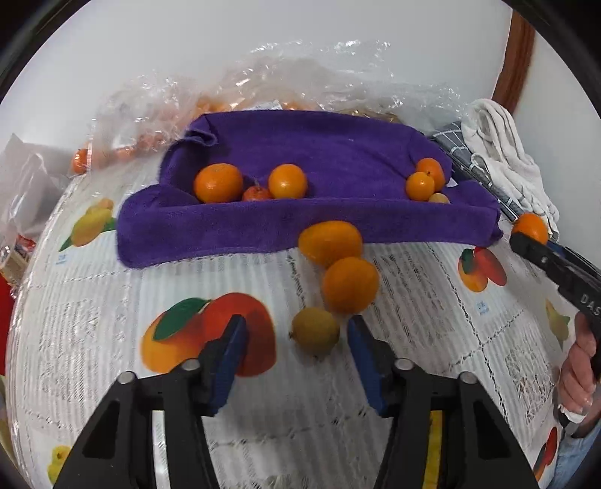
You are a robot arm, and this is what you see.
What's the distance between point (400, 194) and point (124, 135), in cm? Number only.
34.7
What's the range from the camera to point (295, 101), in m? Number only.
0.279
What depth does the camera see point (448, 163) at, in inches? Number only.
9.6
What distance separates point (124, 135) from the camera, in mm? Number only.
204
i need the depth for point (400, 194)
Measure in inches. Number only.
8.6
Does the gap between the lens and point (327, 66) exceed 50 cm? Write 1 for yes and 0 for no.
0
